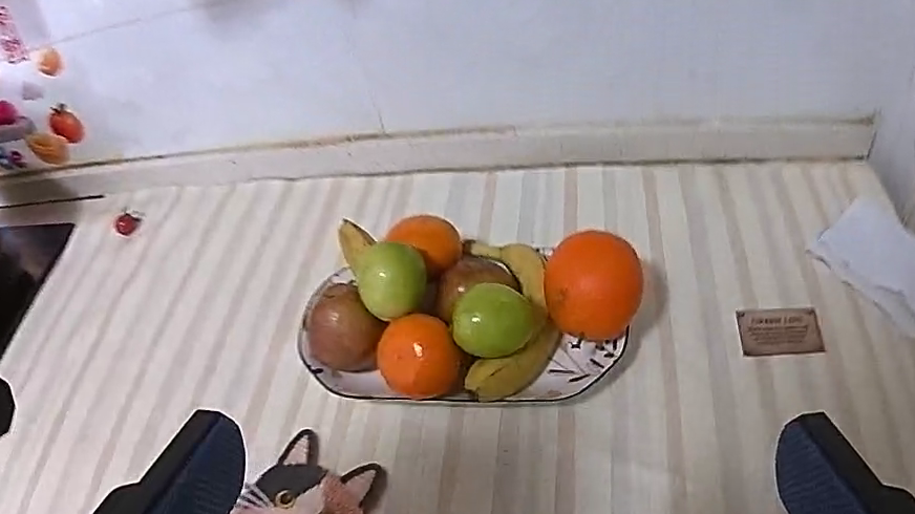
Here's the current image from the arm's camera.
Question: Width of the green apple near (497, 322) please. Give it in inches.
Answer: 2.3 in.

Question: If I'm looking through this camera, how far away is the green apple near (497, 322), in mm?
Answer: 457 mm.

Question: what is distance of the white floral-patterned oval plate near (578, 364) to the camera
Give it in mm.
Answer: 503 mm.

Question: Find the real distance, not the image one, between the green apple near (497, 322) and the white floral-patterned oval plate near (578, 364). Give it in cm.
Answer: 8.8 cm.

